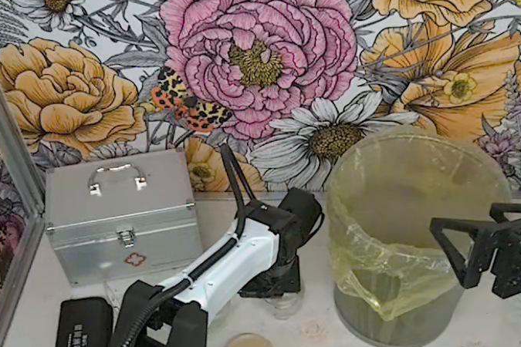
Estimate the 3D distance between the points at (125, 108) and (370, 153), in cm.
48.9
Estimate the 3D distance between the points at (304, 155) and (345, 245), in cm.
43.8
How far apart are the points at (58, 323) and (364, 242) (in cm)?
56.9
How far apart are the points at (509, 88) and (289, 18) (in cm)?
42.7
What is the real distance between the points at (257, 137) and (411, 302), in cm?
49.9
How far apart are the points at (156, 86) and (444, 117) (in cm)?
54.7
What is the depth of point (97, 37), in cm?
100.0
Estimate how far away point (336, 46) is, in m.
1.02
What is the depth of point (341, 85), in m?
1.07
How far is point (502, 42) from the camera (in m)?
1.02
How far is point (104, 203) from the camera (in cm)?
101.8
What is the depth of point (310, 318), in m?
1.04
